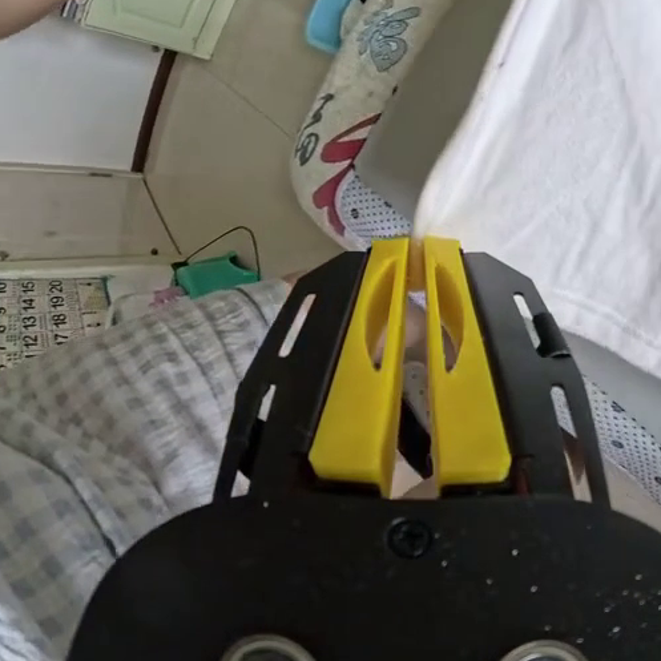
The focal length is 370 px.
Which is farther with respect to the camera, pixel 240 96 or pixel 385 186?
pixel 240 96

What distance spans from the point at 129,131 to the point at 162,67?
1.349 ft

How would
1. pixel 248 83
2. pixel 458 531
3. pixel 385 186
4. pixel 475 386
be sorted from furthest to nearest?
1. pixel 248 83
2. pixel 385 186
3. pixel 475 386
4. pixel 458 531

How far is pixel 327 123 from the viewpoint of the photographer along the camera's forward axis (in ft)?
1.04

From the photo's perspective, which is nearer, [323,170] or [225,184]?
[323,170]

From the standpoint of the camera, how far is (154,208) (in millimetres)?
1907

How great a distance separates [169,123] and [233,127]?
714 millimetres

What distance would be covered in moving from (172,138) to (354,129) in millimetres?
1773

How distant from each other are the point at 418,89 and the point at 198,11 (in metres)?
1.51

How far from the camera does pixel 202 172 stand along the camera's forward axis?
1455 millimetres

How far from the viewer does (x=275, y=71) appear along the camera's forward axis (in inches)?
41.11

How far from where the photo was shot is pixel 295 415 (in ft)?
0.25

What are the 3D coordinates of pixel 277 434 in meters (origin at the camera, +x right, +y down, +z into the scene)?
(-0.011, 0.020, 0.073)

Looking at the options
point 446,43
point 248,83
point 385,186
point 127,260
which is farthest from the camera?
point 127,260

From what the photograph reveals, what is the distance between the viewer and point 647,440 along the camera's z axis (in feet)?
0.59

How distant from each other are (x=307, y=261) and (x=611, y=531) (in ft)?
3.54

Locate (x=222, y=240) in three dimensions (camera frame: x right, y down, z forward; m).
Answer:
(-0.417, -0.326, 1.395)

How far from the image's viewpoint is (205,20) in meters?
1.17

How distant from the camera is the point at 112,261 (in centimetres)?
150.9

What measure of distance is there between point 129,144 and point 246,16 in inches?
45.11

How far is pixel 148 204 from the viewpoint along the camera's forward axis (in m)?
1.91

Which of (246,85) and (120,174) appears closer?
(246,85)

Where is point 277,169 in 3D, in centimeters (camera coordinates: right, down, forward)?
(-18.2, -48.9, 110.9)
